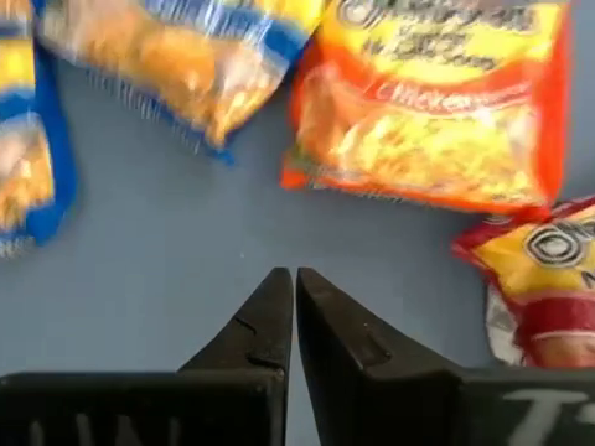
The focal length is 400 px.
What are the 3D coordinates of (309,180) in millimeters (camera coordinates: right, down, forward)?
(5, -21, 204)

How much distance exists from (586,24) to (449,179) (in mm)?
146

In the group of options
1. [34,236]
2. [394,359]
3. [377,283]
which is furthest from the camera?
[377,283]

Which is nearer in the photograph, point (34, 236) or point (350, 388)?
point (350, 388)

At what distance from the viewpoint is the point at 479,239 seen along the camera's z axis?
0.21 metres

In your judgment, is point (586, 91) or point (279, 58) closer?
point (279, 58)

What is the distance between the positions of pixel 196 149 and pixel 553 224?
182 millimetres

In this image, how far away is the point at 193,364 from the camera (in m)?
0.06

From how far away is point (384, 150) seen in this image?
0.20 metres

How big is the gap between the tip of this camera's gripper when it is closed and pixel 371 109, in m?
0.12

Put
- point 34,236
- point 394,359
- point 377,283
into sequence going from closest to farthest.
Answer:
point 394,359, point 34,236, point 377,283

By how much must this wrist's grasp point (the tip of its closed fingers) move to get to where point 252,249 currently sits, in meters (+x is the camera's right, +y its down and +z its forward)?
(-0.025, -0.004, 0.108)

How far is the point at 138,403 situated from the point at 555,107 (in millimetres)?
234

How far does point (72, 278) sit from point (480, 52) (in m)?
0.24

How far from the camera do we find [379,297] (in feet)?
0.72

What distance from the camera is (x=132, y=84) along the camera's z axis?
20.9cm

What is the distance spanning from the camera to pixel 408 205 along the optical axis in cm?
22.8

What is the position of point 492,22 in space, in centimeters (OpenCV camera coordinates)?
(9.8, -10.1, 21.3)

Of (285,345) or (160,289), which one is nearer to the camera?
(285,345)

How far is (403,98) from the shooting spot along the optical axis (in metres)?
0.20

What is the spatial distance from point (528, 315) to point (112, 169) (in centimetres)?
22.8

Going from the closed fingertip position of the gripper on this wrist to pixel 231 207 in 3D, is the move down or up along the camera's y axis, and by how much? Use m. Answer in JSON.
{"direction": "up", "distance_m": 0.026}

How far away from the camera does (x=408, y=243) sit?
0.23 metres

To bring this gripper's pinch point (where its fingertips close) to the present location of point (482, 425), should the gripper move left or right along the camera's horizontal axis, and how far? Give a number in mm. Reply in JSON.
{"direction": "right", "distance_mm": 17}

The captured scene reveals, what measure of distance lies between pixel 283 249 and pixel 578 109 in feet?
0.61

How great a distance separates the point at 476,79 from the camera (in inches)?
8.08

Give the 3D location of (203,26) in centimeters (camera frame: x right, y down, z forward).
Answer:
(-4.7, -9.8, 19.6)
